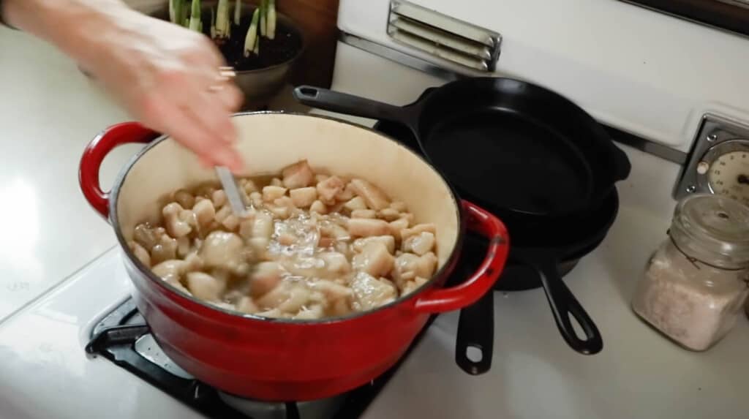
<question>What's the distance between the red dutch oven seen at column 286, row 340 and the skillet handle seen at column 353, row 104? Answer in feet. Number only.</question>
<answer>1.1</answer>
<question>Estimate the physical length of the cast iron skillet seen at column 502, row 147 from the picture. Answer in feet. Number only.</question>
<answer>1.2</answer>
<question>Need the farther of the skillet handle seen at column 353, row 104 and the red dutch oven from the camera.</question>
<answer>skillet handle</answer>
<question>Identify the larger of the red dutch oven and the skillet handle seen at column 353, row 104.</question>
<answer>red dutch oven</answer>
